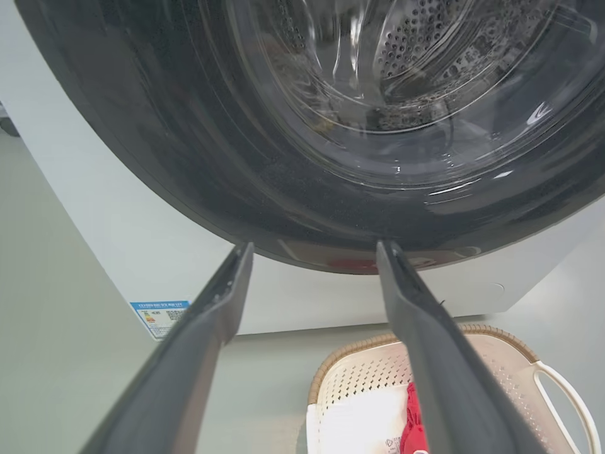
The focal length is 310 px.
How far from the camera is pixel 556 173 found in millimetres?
278

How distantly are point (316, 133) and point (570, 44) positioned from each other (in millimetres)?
226

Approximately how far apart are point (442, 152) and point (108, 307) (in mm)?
525

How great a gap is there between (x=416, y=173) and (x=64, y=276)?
569mm

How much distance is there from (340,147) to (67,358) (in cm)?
47.5

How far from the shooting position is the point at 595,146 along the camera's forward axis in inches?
10.30

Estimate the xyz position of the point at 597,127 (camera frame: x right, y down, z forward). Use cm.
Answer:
(26.1, -8.9, 25.5)

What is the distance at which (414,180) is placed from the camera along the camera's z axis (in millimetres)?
297

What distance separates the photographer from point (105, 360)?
0.433 meters

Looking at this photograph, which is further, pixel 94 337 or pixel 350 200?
pixel 94 337

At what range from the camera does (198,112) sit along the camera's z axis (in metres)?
0.216

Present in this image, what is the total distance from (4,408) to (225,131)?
1.531 ft

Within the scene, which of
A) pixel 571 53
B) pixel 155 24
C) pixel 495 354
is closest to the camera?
pixel 155 24

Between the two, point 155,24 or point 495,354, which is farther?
point 495,354

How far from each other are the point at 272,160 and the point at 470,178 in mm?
193

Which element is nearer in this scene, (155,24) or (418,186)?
(155,24)

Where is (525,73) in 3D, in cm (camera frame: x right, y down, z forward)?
(19.9, -13.8, 26.5)

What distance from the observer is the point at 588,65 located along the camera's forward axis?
243 mm

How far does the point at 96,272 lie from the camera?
526mm

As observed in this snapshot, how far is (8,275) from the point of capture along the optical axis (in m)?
0.496

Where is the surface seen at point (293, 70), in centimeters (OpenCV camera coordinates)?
(-0.7, -12.1, 24.1)

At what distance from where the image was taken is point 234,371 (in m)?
0.438

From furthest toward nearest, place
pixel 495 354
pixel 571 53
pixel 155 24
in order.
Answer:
pixel 495 354 > pixel 571 53 > pixel 155 24
